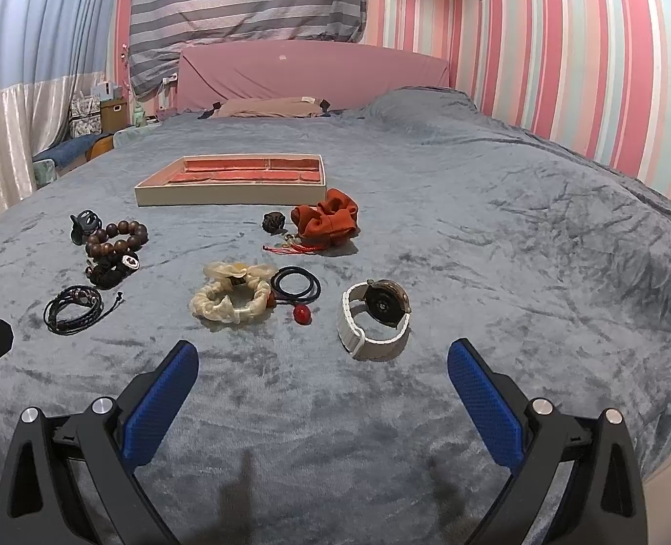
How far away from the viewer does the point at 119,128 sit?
1711 millimetres

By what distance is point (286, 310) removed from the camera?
0.270m

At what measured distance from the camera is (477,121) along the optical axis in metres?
1.289

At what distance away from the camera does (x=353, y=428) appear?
0.177 metres

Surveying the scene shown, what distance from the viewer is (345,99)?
1.831 meters

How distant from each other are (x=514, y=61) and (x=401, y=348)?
176.2cm

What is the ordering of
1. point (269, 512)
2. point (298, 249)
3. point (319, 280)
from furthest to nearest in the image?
point (298, 249) > point (319, 280) > point (269, 512)

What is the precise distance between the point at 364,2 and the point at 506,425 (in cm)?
241.4

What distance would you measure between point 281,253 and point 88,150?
210.1 centimetres

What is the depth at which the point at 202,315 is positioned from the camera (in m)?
0.237

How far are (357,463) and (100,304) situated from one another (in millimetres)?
266

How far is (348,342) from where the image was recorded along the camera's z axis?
0.232 metres

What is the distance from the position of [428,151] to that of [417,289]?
2.299 ft

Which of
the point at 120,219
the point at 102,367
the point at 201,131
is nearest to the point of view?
the point at 102,367

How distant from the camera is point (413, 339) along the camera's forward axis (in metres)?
0.254

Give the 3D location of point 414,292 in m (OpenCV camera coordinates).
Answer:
(0.083, 0.022, 0.312)

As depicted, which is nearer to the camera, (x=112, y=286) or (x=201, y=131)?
(x=112, y=286)

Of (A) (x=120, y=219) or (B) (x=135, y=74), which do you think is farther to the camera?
(B) (x=135, y=74)

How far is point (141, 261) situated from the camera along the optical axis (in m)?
0.303

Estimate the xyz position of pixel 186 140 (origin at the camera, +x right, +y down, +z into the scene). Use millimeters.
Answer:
(-541, -479, 931)

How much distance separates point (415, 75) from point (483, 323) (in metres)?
2.146

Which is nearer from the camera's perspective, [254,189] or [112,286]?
[112,286]

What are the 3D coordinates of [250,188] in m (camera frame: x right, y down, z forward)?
(-0.130, -0.128, 0.438)
